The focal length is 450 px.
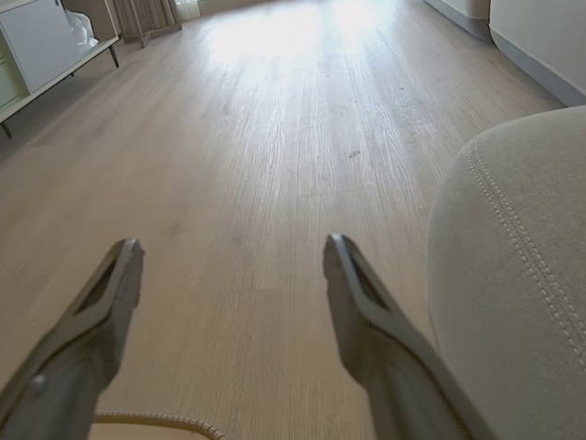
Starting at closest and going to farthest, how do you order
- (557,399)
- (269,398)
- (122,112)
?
(557,399) < (269,398) < (122,112)

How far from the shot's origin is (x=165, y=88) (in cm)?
190.4

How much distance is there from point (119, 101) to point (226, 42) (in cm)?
80.5

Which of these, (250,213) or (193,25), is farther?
(193,25)

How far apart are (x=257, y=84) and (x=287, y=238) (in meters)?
0.977

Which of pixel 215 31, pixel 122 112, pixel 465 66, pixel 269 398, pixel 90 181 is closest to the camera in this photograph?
pixel 269 398

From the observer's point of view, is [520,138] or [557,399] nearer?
[557,399]

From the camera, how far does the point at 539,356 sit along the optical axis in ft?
1.049

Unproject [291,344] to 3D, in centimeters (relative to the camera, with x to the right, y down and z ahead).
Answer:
(-0.5, 18.6, 71.0)

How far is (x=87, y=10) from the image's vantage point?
7.147ft

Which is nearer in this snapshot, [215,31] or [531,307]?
[531,307]

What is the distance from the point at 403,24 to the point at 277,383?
1.820m

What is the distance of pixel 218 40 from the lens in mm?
2479

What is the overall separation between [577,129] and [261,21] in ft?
8.363

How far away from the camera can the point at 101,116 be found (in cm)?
175.9

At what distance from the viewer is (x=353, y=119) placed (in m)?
1.313

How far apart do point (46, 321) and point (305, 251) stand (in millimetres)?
511

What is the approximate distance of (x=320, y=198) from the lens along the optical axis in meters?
1.014

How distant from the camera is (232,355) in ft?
2.314

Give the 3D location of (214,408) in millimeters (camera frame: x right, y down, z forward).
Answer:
(-109, 258, 638)

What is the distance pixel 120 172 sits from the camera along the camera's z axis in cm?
129.6

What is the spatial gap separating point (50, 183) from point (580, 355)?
1385 millimetres

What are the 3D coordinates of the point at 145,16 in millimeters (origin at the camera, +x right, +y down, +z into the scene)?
(-1010, -1409, 2921)
